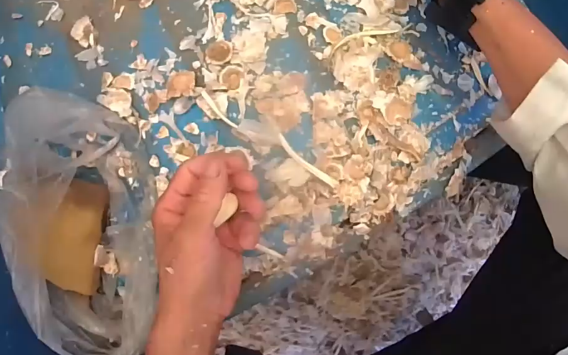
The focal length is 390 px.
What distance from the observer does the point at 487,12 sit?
9.72 inches

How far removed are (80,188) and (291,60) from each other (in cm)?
22.6

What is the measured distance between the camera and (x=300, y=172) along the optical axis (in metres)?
0.336

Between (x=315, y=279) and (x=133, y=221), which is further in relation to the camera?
(x=315, y=279)

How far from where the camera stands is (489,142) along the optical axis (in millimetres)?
353

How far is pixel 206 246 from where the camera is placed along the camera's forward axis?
0.245 m

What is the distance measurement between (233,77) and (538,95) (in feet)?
0.831

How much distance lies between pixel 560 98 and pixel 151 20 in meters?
0.359

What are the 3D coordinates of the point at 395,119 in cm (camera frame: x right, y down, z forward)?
(10.3, -5.1, 34.5)

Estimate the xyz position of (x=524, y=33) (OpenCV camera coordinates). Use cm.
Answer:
(18.1, -10.0, 23.4)

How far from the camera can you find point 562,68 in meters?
0.197

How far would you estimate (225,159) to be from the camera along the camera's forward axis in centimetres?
26.9

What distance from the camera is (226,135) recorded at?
345 mm

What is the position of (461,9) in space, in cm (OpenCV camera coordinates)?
(14.3, -12.8, 26.3)

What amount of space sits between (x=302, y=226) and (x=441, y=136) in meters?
0.157

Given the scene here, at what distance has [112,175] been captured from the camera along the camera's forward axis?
0.328 metres

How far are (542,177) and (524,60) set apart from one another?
0.293ft

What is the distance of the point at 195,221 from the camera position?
24.4 centimetres

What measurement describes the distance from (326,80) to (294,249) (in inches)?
6.10

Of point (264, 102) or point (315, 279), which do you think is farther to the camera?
point (315, 279)
